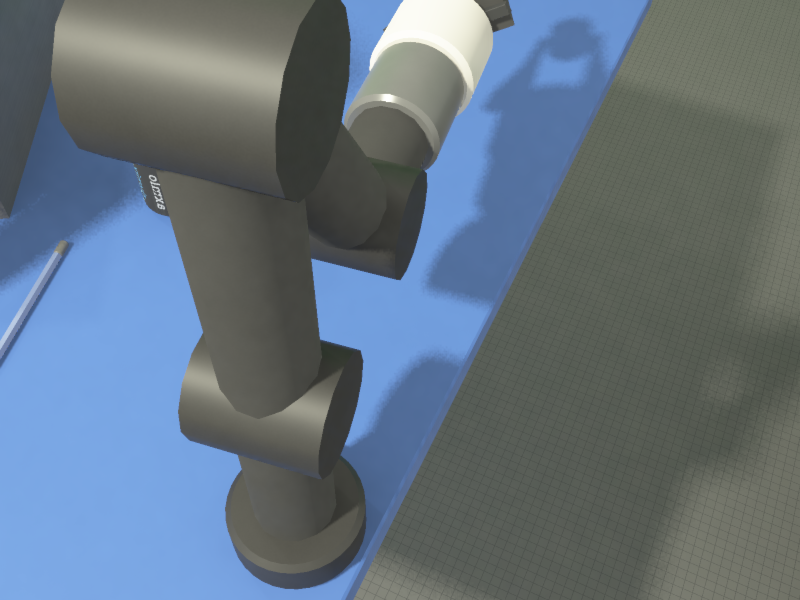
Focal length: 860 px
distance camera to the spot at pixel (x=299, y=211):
0.32 metres
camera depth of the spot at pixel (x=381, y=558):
1.30 metres
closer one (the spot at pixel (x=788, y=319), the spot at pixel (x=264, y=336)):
the spot at pixel (x=264, y=336)
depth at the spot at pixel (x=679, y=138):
1.89 metres
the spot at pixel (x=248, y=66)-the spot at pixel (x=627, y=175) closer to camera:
the spot at pixel (x=248, y=66)
